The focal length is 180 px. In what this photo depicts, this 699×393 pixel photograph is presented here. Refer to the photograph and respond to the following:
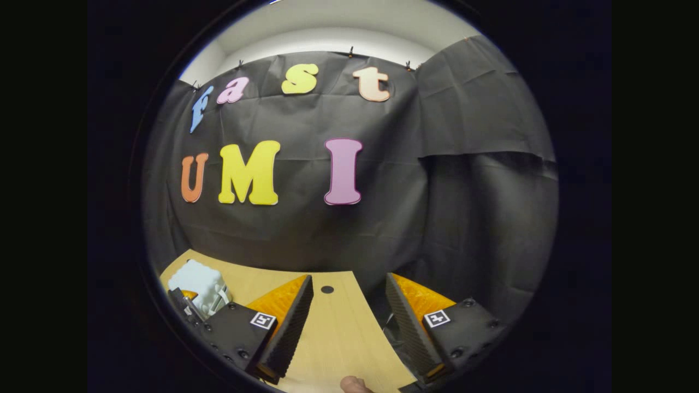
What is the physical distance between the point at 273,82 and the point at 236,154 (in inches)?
20.21

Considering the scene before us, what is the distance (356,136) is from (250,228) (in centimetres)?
70.7

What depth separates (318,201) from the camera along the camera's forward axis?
74.9 cm

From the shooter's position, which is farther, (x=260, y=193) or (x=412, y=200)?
(x=412, y=200)

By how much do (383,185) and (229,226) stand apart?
813mm

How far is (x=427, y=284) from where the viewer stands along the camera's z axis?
31.98 inches

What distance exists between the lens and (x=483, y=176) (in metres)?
0.563

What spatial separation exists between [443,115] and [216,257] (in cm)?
154.4

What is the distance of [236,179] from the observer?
669 millimetres

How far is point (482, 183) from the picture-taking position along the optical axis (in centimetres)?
57.0

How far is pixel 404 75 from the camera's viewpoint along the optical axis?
815mm

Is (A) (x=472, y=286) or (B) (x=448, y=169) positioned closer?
(A) (x=472, y=286)

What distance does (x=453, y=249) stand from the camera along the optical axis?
2.334ft

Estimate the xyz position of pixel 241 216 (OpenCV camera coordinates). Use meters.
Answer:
(-0.522, 0.092, 0.687)

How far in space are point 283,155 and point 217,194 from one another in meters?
0.430

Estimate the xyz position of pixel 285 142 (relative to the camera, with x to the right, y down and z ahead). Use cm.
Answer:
(-29.7, -29.2, 70.0)

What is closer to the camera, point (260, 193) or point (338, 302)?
point (338, 302)

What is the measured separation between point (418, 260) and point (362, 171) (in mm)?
672

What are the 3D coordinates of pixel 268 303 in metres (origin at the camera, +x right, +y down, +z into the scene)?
(-0.056, 0.080, 0.085)

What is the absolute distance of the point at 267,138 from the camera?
2.237 feet

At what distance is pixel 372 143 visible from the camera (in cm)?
78.3
